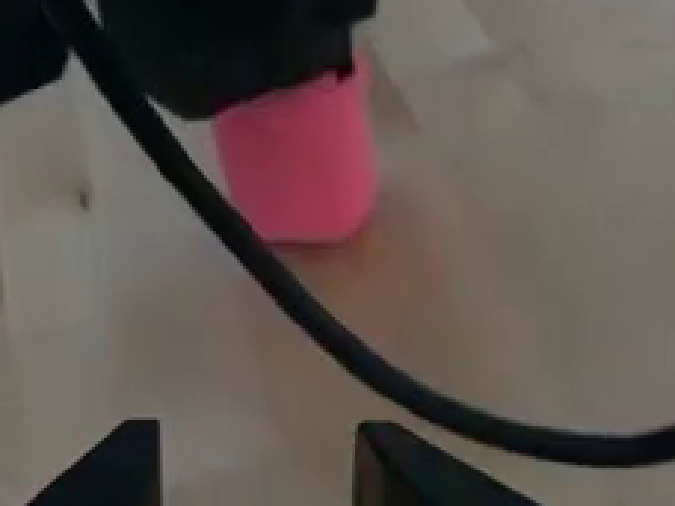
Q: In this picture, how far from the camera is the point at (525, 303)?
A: Around 34.1 centimeters.
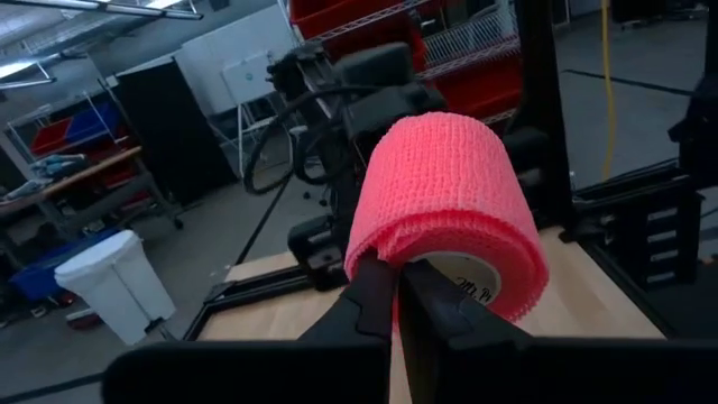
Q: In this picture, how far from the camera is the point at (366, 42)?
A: Around 181.2 centimeters.
